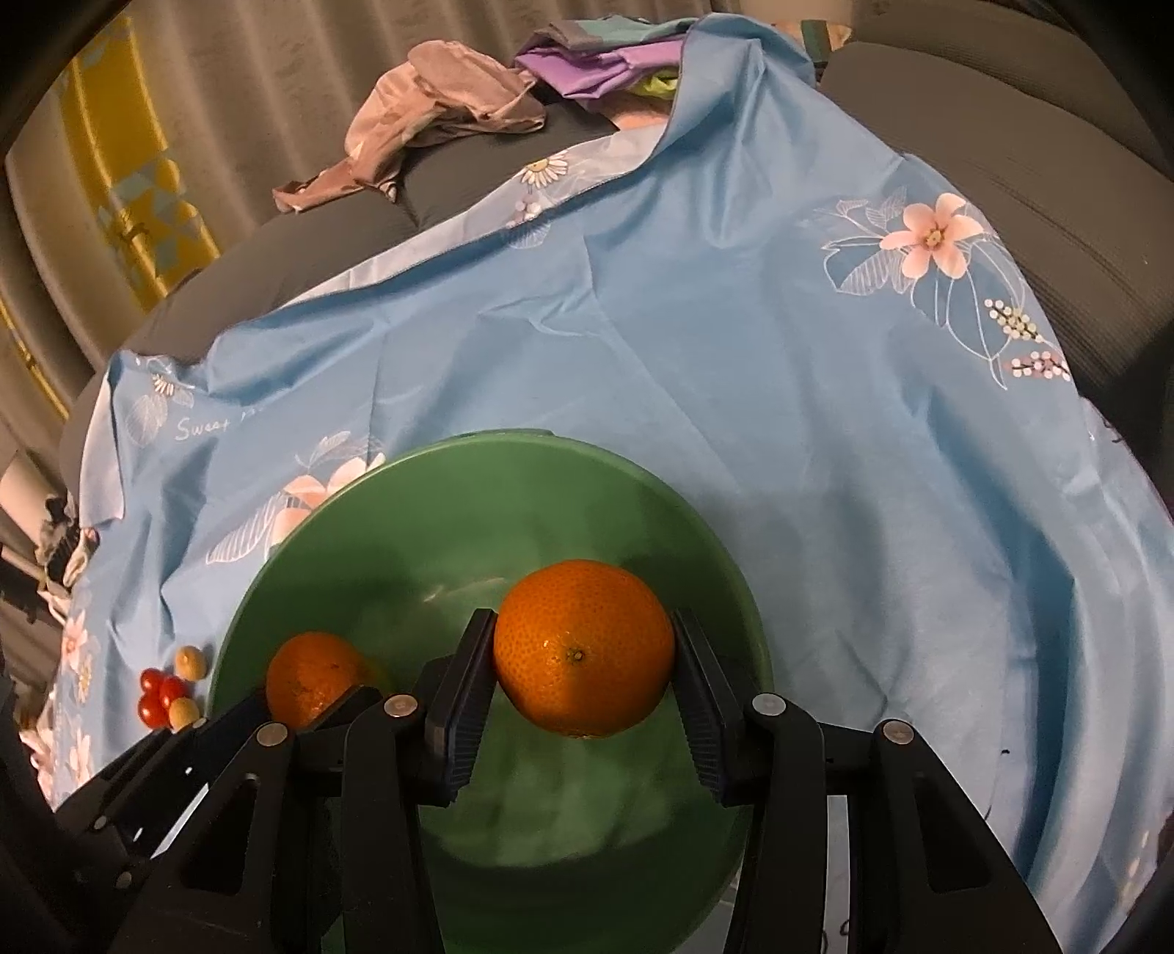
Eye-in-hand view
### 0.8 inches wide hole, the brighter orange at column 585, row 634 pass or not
no

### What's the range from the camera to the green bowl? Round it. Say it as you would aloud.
five inches

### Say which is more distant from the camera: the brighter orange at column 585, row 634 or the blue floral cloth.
the blue floral cloth

